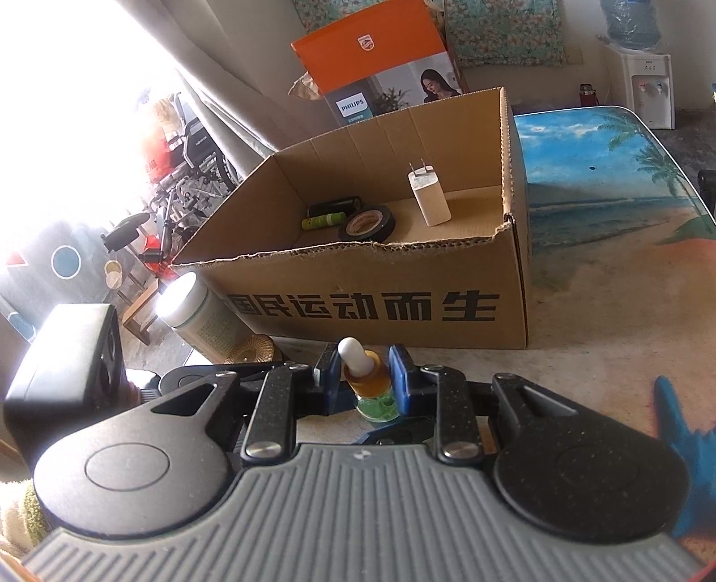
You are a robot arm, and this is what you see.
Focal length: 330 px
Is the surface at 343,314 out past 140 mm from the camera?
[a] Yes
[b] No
a

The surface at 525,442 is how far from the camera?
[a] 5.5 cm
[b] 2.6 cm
a

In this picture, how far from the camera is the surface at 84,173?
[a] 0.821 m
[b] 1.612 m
b

